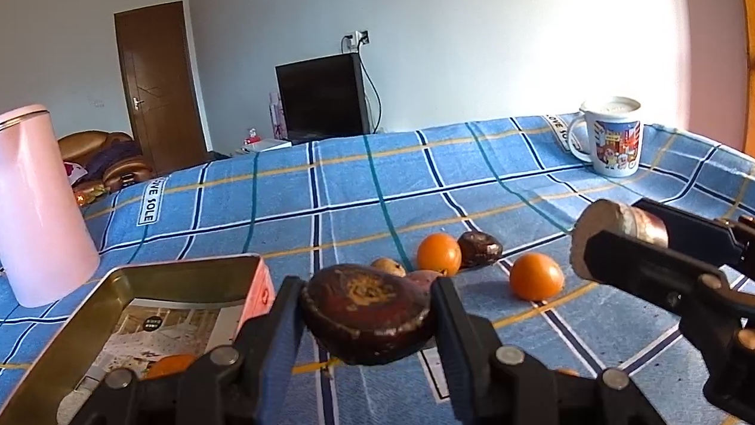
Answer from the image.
To bring the dark brown mangosteen at pixel (366, 311) toward the printed mug at pixel (613, 138), should the gripper drag it leftward in the image? Answer: no
Before grasping, the arm should get the orange at pixel (169, 363) into the image centre. Should the camera yaw left or right? Answer: left
Would turning the camera to the left make the printed mug at pixel (613, 138) drift toward the edge of the frame? Answer: yes
If this image loads line by line from the top down, which of the dark brown mangosteen at pixel (366, 311) or the printed mug at pixel (613, 138) appears on screen first? Answer: the printed mug
If the arm slides the dark brown mangosteen at pixel (366, 311) to the left in the image, does that move it away from or toward the orange at pixel (169, 363)? Answer: toward
If the printed mug at pixel (613, 138) and the dark brown mangosteen at pixel (366, 311) were slid sideways until both sat on one line of sight from the camera, which would block the view of the other, the printed mug at pixel (613, 138) or the dark brown mangosteen at pixel (366, 311)? Answer: the dark brown mangosteen
